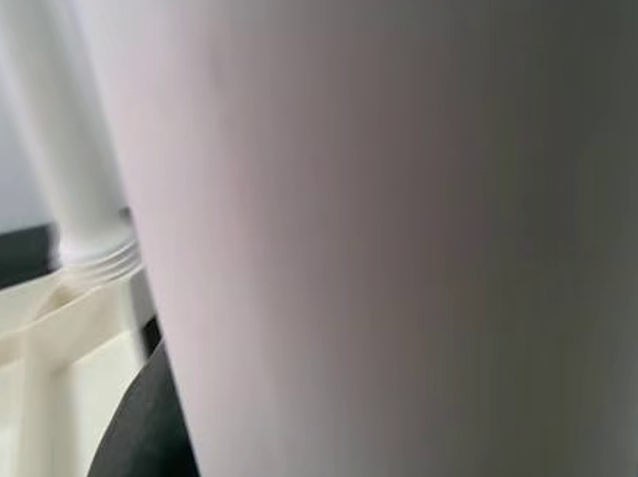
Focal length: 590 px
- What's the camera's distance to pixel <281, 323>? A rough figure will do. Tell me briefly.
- Roughly 2 inches from the viewpoint.
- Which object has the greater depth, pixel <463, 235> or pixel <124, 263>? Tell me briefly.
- The farther one is pixel <124, 263>.
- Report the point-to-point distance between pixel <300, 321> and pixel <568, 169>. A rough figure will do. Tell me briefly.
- Looks like 1 inch.
